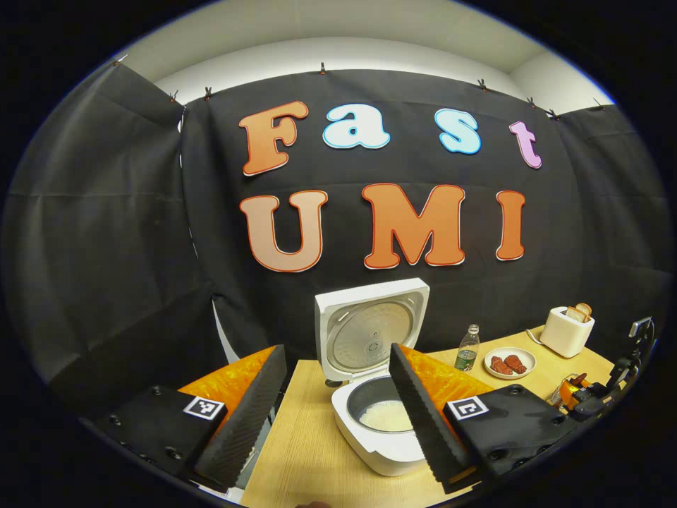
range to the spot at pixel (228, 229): 78.2 centimetres
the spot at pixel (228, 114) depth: 67.5 centimetres
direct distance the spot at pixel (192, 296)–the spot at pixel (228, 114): 83.3 centimetres
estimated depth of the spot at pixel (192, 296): 68.4 centimetres
